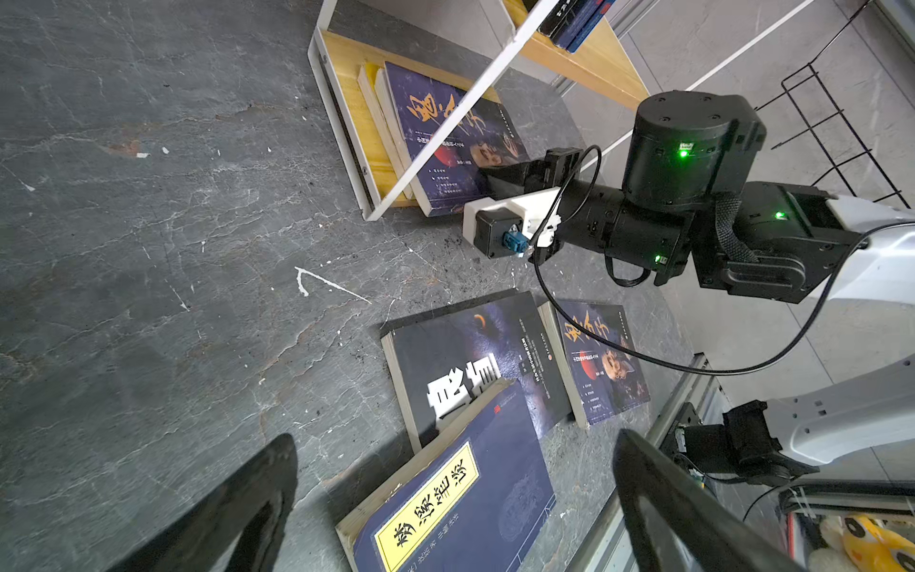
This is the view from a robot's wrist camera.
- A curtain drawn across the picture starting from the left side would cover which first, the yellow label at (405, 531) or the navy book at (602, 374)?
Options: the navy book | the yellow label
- the yellow label
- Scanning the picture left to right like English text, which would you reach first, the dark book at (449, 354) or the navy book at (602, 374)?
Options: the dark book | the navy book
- the dark book
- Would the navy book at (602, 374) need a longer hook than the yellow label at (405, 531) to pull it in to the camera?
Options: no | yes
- yes
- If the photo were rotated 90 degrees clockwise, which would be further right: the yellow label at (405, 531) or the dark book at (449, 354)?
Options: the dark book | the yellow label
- the dark book
